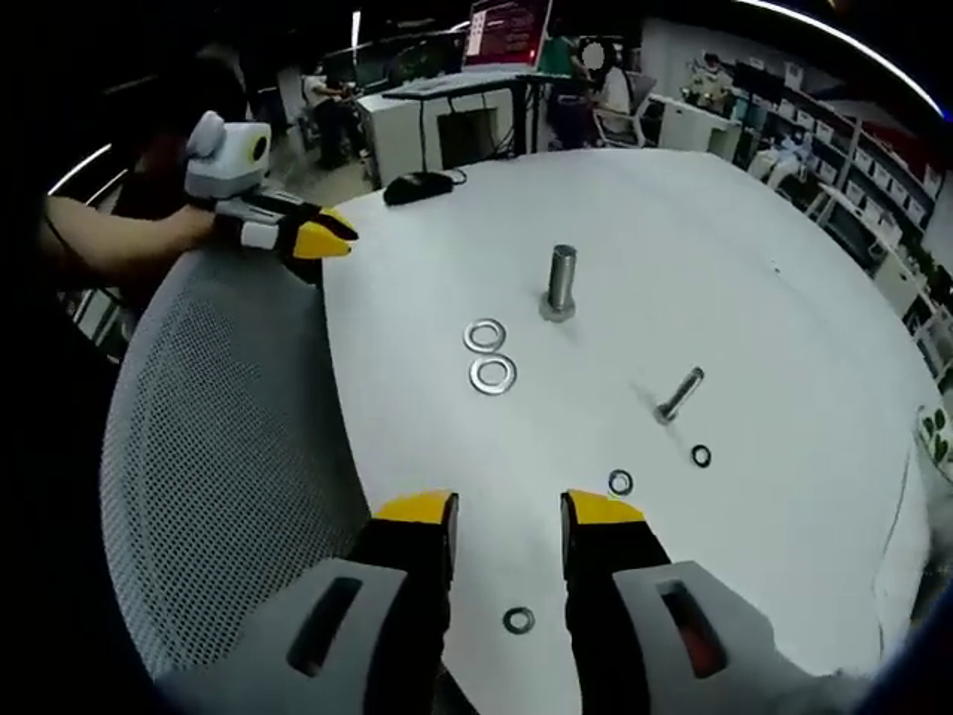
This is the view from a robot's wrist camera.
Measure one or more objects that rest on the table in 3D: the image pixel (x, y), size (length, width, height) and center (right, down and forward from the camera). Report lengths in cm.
1. large metal bolt: [666, 413]; [1.1, 1.0, 5.7]; [13.5, 2.8, 18.0] cm
2. large metal bolt: [557, 304]; [2.6, 1.7, 6.7]; [6.6, -5.5, 24.1] cm

